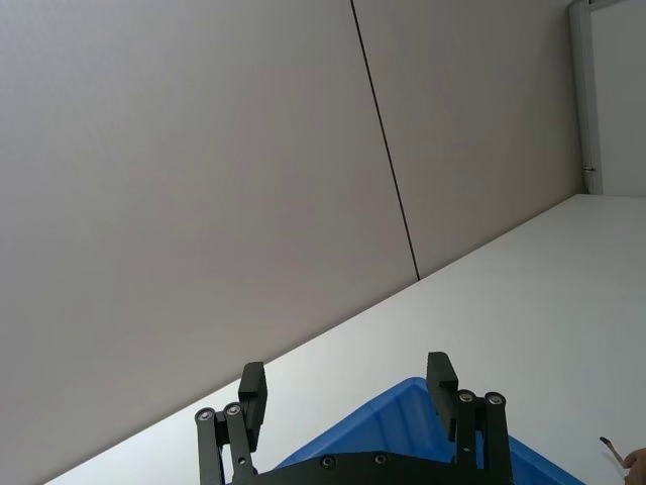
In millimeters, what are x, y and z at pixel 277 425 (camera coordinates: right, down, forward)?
(-52, 207, 433)

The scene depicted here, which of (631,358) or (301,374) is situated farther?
(301,374)

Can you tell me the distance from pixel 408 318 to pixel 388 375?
0.117 meters

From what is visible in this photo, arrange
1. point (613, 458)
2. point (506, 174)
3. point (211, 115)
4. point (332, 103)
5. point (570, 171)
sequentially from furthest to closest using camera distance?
1. point (570, 171)
2. point (506, 174)
3. point (332, 103)
4. point (211, 115)
5. point (613, 458)

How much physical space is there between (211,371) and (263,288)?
5.07 inches

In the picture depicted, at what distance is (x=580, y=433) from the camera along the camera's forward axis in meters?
0.328

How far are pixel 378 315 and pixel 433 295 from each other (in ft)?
0.296

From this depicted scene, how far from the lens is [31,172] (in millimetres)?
412

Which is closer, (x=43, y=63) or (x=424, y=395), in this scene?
(x=424, y=395)

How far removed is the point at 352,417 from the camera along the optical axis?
0.318 metres

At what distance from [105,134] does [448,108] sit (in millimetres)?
494

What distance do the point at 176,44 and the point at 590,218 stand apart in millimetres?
698

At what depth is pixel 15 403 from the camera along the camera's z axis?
1.415ft

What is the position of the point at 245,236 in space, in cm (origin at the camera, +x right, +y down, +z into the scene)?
(-10.4, 0.1, 52.4)

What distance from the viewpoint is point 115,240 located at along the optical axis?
457 mm

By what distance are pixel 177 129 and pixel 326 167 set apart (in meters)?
0.202

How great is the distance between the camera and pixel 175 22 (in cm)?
45.1

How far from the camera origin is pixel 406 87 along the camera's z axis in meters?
0.597

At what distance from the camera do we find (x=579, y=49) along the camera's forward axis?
0.703 m

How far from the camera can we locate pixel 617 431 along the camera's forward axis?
321 mm

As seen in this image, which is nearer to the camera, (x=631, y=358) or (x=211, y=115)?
(x=631, y=358)

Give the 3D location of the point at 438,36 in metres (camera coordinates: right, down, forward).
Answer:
(0.175, -0.306, 0.607)

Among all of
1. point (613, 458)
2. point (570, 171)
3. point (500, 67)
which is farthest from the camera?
point (570, 171)
